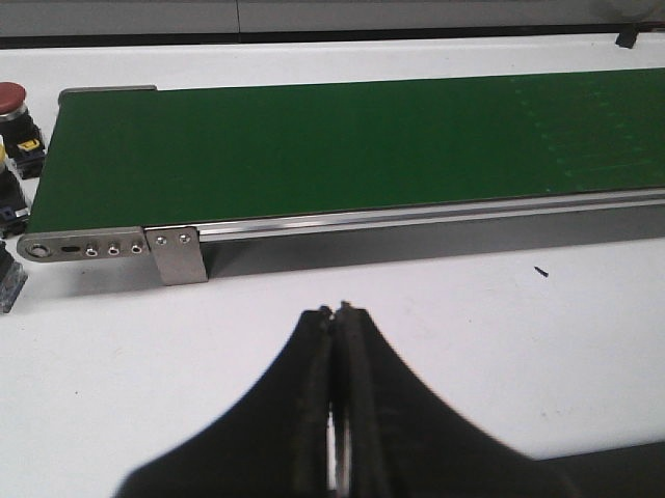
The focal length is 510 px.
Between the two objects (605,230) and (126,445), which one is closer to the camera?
(126,445)

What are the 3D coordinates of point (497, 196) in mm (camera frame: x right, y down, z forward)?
(124, -24, 390)

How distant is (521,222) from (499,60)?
263 millimetres

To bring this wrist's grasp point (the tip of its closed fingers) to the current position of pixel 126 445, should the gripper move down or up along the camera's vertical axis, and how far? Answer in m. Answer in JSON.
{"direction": "down", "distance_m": 0.108}

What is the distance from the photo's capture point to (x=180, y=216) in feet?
1.177

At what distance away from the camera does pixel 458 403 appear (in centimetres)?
36.5

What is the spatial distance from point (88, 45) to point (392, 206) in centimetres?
44.0

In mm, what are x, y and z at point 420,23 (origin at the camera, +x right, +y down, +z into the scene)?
(110, -260, 654)

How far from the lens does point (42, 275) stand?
1.327 feet

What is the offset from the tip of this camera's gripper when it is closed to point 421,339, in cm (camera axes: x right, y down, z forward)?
(6.8, 5.3, 27.7)

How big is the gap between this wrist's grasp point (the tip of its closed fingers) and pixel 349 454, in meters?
0.031

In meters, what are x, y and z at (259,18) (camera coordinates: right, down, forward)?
(-0.088, -0.250, 0.613)

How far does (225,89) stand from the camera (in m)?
0.450

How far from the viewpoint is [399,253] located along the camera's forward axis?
1.452 ft

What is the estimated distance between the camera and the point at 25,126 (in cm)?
43.5

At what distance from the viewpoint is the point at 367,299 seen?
1.352 ft

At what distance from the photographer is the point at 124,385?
0.357m

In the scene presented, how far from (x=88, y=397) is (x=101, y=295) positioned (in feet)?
0.264

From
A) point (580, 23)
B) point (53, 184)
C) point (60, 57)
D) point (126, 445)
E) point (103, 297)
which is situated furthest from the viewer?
point (580, 23)

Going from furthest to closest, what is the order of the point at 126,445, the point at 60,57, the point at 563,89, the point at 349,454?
the point at 60,57
the point at 563,89
the point at 126,445
the point at 349,454

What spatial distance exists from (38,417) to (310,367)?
334 mm

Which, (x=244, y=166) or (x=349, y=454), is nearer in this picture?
(x=349, y=454)

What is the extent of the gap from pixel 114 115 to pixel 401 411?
16.25 inches

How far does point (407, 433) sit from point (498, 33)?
705 mm

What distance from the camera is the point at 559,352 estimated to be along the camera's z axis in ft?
1.294

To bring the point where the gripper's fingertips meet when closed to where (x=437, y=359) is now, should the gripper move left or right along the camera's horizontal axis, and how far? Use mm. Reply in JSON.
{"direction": "right", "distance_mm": 79}
